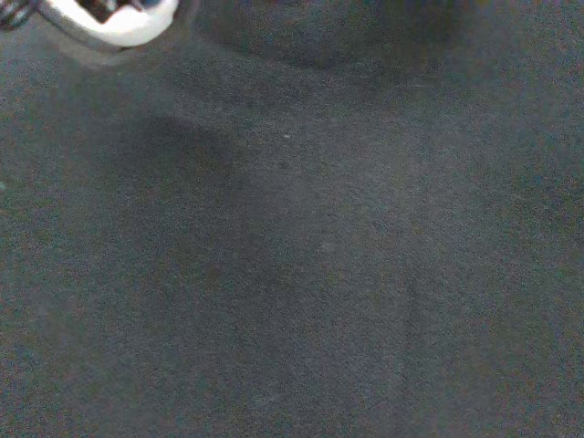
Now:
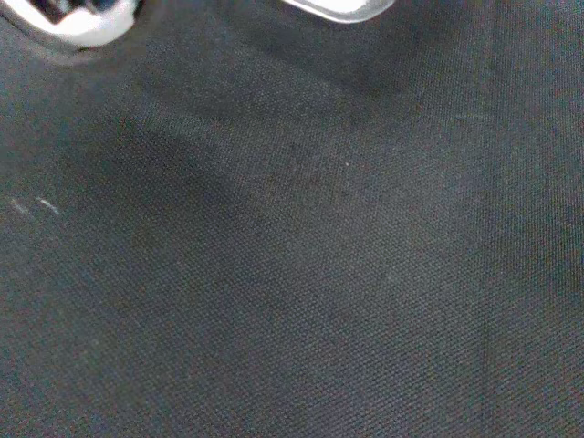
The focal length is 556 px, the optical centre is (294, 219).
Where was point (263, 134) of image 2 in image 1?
[205, 108]
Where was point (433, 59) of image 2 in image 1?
[377, 28]
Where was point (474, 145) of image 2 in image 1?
[411, 114]
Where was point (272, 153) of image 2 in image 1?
[214, 127]
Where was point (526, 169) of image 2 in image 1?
[461, 137]
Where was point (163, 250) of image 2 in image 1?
[107, 223]
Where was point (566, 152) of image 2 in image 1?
[502, 119]
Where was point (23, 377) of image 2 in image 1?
out of view
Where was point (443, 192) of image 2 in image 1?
[379, 162]
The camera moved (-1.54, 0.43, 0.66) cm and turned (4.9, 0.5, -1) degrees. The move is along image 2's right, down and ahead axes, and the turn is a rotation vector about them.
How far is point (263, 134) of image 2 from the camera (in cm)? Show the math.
Same point in image 1: (205, 108)
Lens distortion: small
Corrected for the turn = (205, 108) rotated by (-4.9, -0.5, 1) degrees = (203, 155)
Shift in x = 203 − 263 = -60 px
Pixels from centre = 203 − 294 = -91 px
Depth = (focal length × move right − pixels from centre × move ahead) ÷ shift = (556 × (-1.54) − (-91) × 0.66) ÷ (-60) = (-856.24 − (-60.06)) ÷ (-60) = -796.18 ÷ (-60) = 13.3 cm
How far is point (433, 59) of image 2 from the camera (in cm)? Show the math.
Same point in image 1: (377, 28)
Lens distortion: small
Corrected for the turn = (377, 28) rotated by (-4.9, -0.5, 1) degrees = (373, 81)
Shift in x = 373 − 433 = -60 px
Pixels from centre = 373 − 294 = 79 px
Depth = (focal length × move right − pixels from centre × move ahead) ÷ shift = (556 × (-1.54) − 79 × 0.66) ÷ (-60) = (-856.24 − 52.14) ÷ (-60) = -908.38 ÷ (-60) = 15.1 cm
